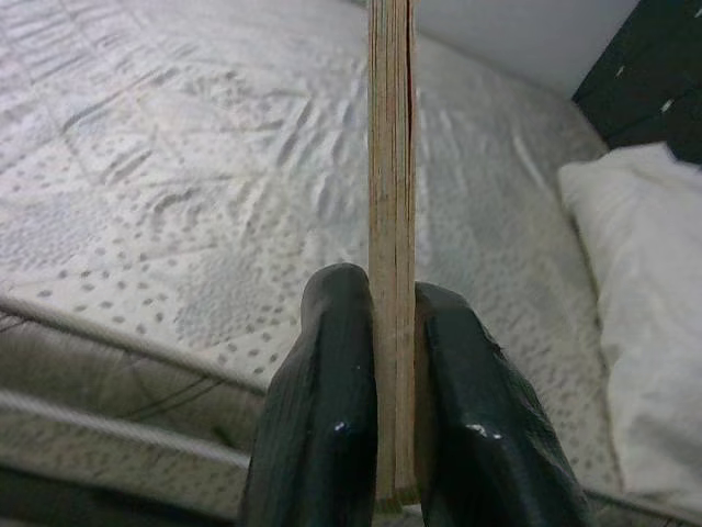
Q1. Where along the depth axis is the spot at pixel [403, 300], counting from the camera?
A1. 8.1 centimetres

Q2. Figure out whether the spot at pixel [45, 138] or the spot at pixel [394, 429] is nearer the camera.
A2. The spot at pixel [394, 429]

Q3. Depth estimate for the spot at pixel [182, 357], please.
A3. 33.7 centimetres

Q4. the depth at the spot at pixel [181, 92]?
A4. 60.6 centimetres

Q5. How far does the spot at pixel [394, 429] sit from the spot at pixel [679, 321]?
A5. 51.6 centimetres

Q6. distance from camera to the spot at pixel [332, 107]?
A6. 74.9 centimetres

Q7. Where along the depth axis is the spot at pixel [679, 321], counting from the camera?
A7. 46.7 centimetres

